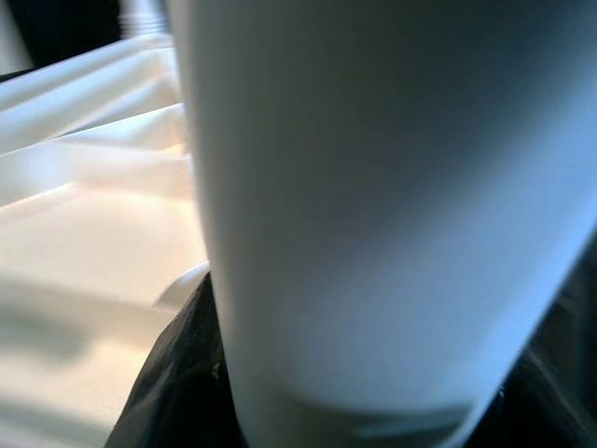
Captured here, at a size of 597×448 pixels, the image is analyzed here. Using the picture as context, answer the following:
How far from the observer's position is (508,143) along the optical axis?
0.05 m

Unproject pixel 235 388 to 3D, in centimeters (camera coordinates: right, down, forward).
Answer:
(-1.0, 2.8, 6.2)

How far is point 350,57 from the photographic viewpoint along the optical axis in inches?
1.75

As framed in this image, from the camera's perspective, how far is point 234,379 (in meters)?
0.06

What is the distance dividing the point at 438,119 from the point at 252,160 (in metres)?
0.02

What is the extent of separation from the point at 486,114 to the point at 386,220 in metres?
0.02

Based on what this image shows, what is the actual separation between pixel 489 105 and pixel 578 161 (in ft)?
0.06

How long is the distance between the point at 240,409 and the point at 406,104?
2.11 inches

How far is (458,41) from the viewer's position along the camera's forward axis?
4.3 cm

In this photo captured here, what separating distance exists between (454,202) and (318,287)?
0.90 inches

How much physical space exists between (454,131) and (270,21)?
0.085ft

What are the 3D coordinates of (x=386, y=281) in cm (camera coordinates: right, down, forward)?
(1.3, 0.9, 5.5)

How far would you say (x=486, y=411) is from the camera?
61mm

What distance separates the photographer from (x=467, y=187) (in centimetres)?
4.9

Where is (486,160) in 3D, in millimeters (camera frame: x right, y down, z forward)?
(24, -8, 48)

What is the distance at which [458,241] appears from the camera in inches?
2.08

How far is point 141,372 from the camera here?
63 mm

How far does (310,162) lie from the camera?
5.0 cm
